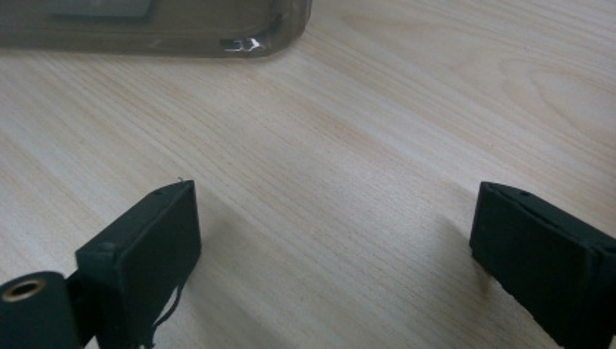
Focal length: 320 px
what is distance of pixel [191, 192] to the camera
Report lengths in metres. Answer in JSON. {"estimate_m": 0.084}
What's the camera's distance to pixel [154, 166], in metres? Answer in JSON. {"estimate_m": 0.115}
How far apart, point to point, are pixel [594, 28] and the box at [167, 25], in metres? Answer in JSON. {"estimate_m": 0.204}
